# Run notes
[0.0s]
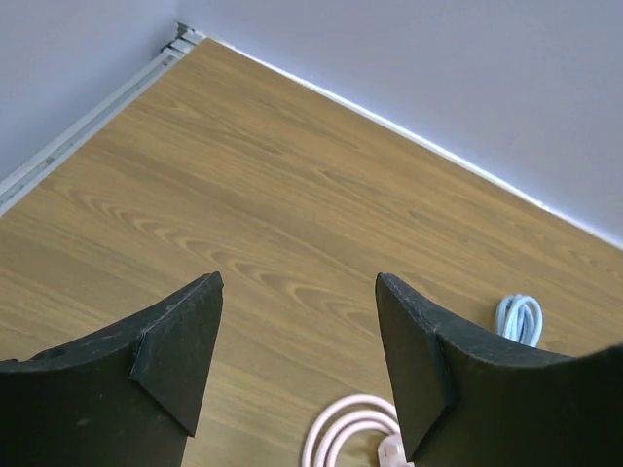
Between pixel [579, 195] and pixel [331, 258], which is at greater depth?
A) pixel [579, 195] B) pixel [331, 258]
A

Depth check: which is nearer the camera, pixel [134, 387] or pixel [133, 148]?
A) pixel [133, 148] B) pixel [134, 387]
B

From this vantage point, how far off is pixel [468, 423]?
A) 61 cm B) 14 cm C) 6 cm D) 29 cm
C

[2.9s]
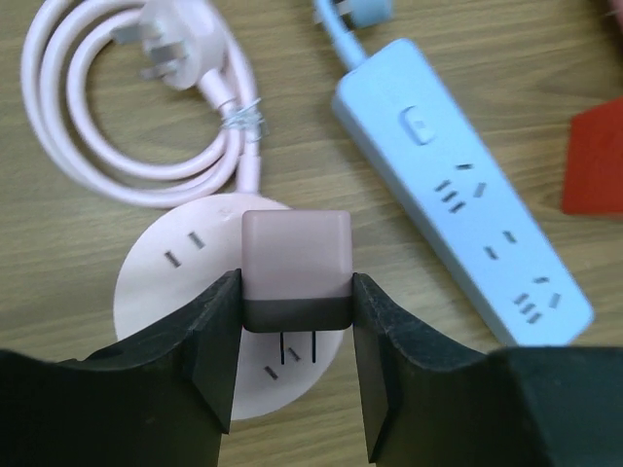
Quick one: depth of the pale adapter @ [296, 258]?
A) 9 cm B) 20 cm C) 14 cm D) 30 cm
C

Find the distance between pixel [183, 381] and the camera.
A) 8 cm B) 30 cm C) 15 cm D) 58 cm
A

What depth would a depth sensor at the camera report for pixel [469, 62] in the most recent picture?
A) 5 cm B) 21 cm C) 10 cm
B

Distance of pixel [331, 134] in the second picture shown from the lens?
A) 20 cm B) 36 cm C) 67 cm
A

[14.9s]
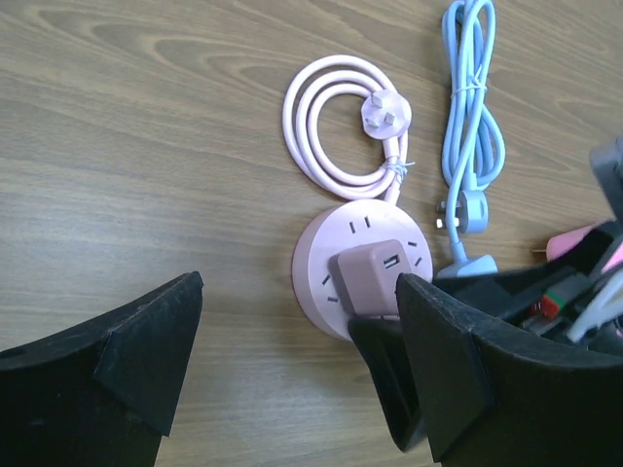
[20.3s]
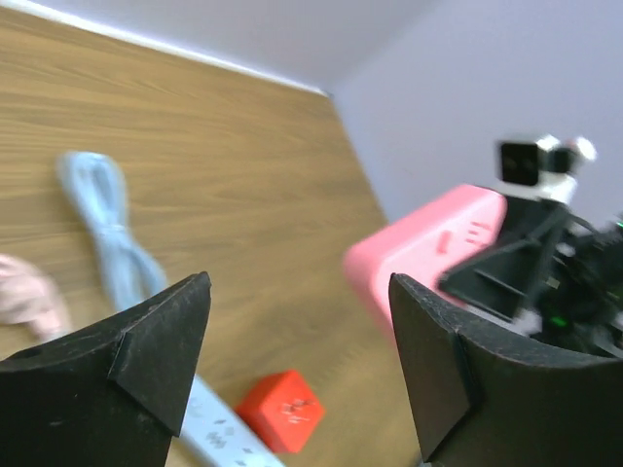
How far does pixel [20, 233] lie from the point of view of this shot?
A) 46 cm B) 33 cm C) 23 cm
B

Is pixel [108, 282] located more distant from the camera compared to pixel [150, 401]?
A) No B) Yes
B

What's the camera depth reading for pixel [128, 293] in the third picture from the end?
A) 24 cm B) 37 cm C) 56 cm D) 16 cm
D

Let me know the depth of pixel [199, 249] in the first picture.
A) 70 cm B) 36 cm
B

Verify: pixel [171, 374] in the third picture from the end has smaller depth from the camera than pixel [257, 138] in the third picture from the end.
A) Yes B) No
A

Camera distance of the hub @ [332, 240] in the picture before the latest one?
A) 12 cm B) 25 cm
B

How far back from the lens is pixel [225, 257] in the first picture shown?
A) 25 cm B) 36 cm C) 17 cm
B

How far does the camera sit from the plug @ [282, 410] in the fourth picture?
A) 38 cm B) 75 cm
A

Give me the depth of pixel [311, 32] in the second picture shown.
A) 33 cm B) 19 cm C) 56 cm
B

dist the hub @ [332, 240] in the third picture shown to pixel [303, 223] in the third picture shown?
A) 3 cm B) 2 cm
A

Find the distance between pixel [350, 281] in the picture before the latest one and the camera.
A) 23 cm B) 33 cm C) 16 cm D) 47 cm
A

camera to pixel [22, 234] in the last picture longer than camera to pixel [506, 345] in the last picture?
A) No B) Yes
B

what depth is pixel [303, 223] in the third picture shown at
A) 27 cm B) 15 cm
A

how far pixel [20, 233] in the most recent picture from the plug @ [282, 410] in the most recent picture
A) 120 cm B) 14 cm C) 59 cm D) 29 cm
D

